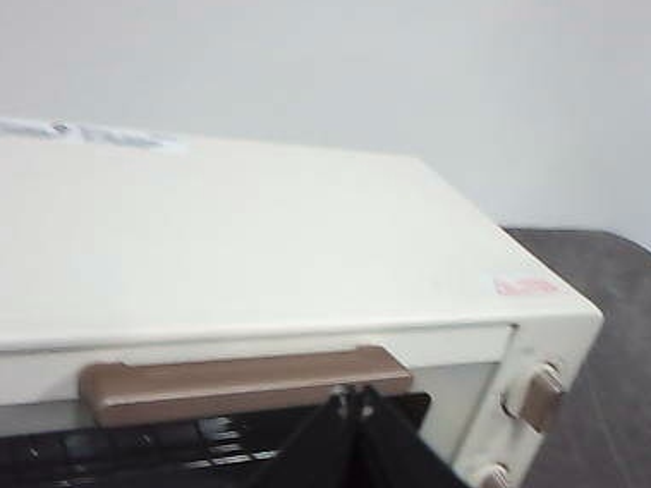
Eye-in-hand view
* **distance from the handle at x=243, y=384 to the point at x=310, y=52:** 0.561 meters
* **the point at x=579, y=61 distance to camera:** 0.948 meters
